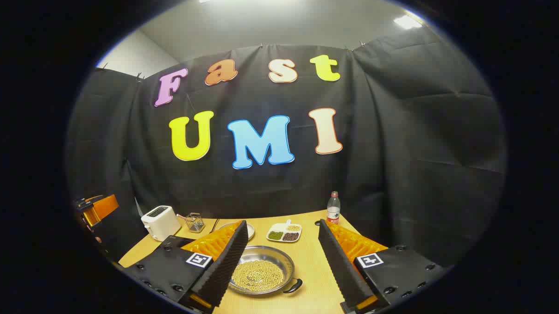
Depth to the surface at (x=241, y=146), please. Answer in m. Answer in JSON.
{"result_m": 0.807}
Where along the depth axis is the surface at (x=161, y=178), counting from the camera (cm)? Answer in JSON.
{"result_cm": 76.1}
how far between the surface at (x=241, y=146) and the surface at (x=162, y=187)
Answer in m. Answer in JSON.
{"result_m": 0.652}
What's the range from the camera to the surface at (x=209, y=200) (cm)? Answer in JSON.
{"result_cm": 81.6}
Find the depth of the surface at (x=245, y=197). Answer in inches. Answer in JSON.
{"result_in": 32.7}
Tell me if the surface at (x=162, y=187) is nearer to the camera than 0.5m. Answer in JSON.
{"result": false}
